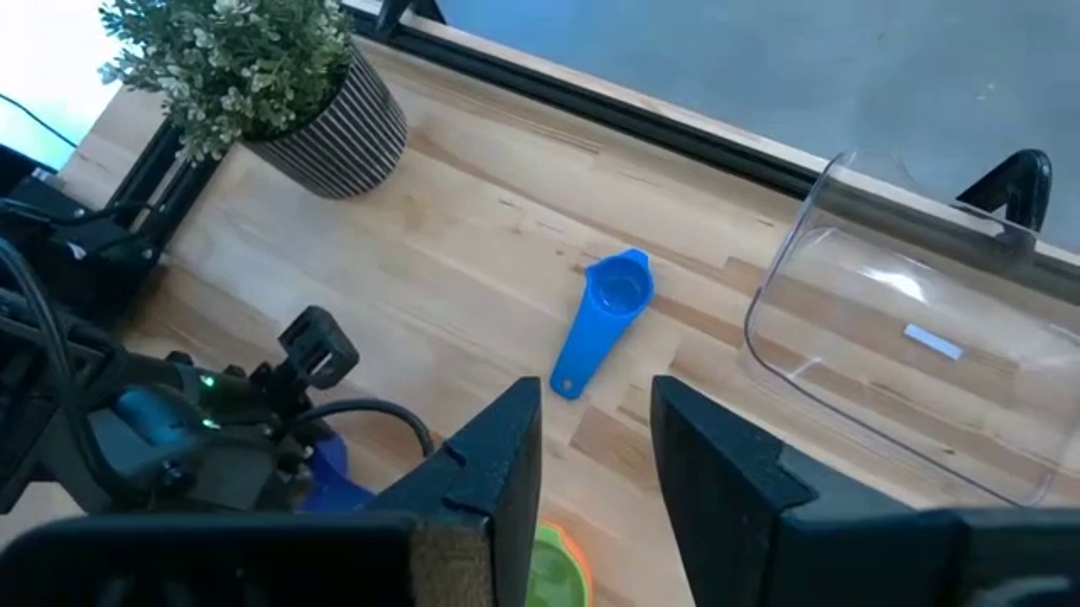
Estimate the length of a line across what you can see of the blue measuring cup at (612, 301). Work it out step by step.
Actual size ≈ 12.9 cm
Edge pixels: (581, 395), (631, 248)
Size in the image = √((631 - 581)² + (395 - 248)²) = 155 px
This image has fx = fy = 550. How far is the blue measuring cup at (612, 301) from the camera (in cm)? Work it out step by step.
Distance from the camera = focal length × actual size / size in the image = 550 × 12.9 / 155 = 45.8 cm
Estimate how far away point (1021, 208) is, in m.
0.400
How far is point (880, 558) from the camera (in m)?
0.044
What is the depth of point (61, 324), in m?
0.244
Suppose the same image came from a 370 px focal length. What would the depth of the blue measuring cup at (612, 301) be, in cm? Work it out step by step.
Distance from the camera = focal length × actual size / size in the image = 370 × 12.9 / 155 = 30.8 cm
